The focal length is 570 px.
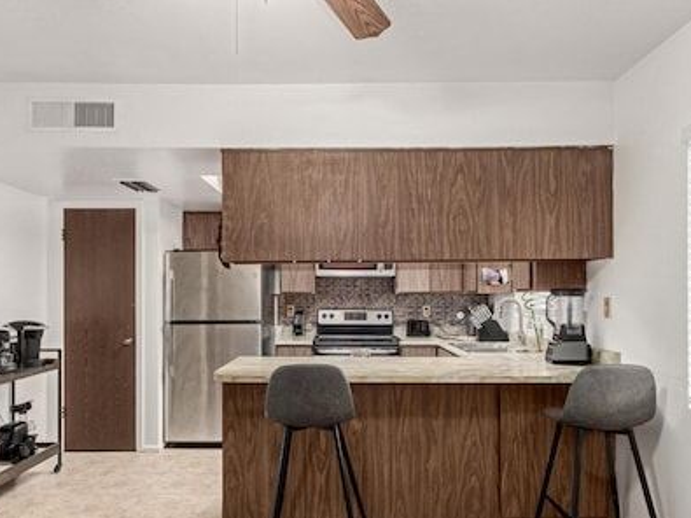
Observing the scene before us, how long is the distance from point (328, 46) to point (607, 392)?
78.8 inches

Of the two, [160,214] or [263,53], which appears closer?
[263,53]

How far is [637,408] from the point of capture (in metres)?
2.47

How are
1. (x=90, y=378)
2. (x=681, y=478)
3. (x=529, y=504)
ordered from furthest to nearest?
(x=90, y=378)
(x=529, y=504)
(x=681, y=478)

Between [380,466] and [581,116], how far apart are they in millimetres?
2201

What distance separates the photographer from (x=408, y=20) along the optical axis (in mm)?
2420

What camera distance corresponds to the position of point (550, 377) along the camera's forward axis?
9.29 ft

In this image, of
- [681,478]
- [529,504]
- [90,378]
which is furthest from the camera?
[90,378]

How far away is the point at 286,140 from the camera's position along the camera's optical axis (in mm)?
3140

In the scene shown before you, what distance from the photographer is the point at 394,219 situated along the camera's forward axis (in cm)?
313

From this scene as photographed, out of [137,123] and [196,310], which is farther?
[196,310]

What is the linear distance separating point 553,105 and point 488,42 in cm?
71

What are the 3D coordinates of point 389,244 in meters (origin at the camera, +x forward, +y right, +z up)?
(3.11, 0.24, 0.08)

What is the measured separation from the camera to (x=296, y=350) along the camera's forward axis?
4878 mm

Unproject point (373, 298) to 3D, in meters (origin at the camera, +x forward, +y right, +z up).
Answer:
(5.41, 0.27, -0.38)

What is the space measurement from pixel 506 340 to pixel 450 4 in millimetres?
3280

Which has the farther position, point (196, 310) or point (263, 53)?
point (196, 310)

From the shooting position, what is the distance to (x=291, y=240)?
3125 mm

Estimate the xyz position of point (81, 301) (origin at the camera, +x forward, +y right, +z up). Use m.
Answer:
(4.68, -2.20, -0.36)

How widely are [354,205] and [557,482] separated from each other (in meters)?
1.84

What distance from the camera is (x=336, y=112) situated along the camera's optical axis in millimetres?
3143

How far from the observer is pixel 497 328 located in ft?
16.3

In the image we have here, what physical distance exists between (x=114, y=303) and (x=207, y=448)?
56.7 inches
